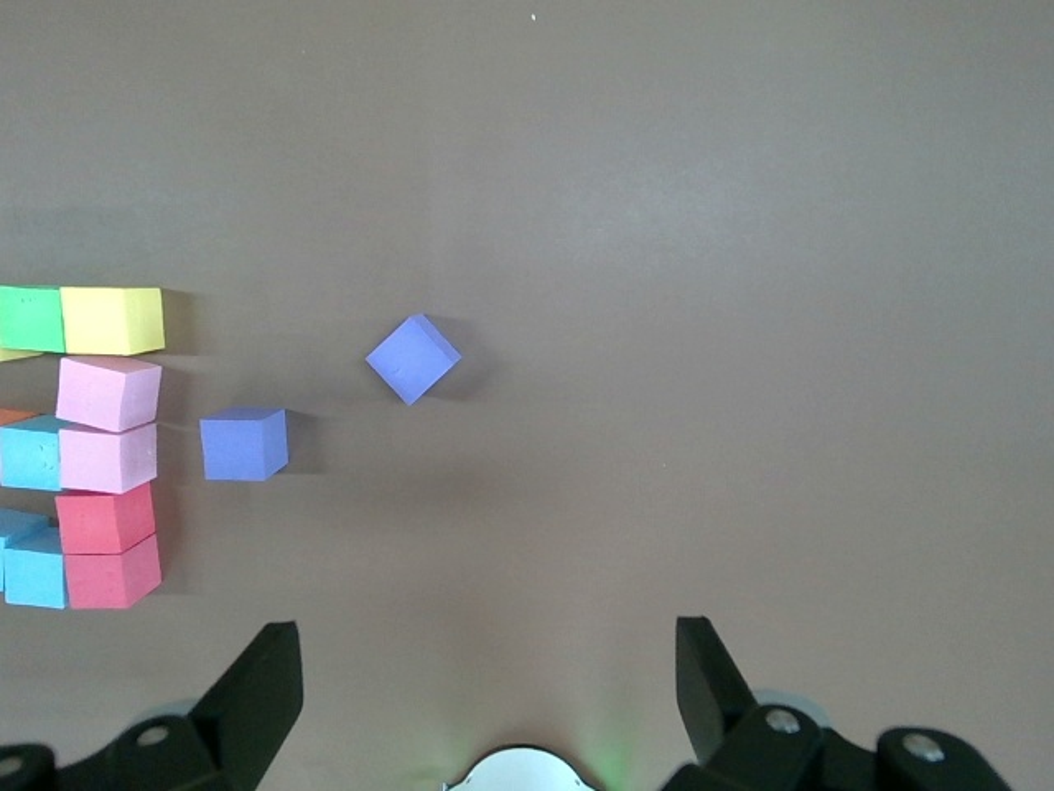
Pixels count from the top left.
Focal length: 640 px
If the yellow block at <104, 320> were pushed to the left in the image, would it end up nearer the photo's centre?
no
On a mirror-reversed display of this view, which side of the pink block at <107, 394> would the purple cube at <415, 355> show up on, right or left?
left
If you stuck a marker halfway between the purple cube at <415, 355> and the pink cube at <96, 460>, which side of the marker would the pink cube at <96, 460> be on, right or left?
left
